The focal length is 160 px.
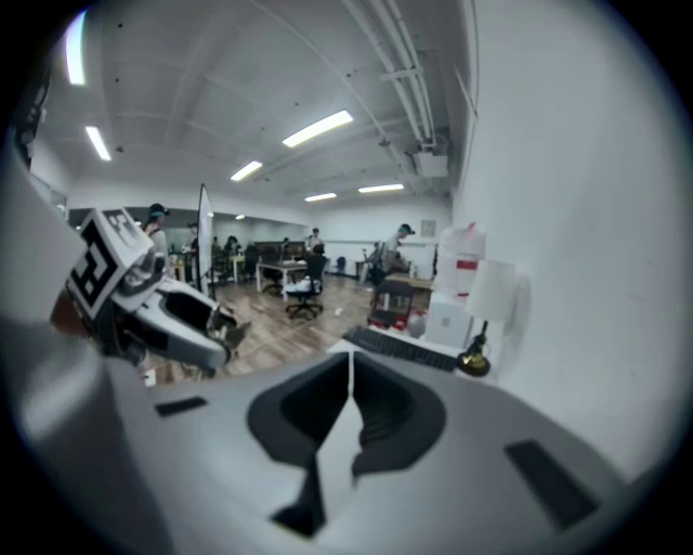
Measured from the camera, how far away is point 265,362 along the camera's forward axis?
138.0 centimetres

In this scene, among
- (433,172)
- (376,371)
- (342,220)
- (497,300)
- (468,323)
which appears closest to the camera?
(376,371)

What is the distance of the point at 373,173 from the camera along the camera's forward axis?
169.53 inches

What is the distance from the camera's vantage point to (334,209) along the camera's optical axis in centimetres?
626.3

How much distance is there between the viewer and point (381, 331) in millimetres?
762

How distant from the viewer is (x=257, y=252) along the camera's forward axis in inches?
180.37

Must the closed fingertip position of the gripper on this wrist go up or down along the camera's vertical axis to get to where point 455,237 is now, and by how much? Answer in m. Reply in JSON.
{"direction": "up", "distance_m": 0.276}

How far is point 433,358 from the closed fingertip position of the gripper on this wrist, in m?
0.56

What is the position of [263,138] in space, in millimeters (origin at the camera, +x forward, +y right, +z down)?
(2672, -1979, -2959)

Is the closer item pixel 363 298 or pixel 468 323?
pixel 468 323

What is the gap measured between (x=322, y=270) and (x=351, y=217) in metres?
3.96

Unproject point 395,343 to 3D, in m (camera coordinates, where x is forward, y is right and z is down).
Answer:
(0.605, 0.171, 0.285)

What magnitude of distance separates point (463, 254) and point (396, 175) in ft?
13.52

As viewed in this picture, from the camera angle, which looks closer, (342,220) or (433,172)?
(433,172)

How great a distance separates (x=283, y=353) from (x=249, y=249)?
4252 mm

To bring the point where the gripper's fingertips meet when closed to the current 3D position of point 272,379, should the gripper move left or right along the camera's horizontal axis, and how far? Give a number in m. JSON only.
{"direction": "left", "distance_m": 0.030}

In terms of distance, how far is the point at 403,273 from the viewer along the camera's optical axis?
2.75 meters

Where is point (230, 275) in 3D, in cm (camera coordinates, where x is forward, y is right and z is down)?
(439.6, -391.7, 11.8)

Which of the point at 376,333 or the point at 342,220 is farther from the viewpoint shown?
the point at 342,220

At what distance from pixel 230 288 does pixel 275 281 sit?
1.28 metres

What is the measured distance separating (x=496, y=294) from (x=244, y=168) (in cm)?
429.0

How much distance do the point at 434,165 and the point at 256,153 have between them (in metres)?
4.19

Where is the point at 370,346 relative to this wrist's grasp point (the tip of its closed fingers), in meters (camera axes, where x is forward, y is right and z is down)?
(0.480, 0.075, 0.233)

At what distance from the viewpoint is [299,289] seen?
2.46m

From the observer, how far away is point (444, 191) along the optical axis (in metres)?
4.36

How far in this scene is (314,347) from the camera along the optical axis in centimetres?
175.7

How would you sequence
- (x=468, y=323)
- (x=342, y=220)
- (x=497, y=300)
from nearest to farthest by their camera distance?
(x=497, y=300) → (x=468, y=323) → (x=342, y=220)
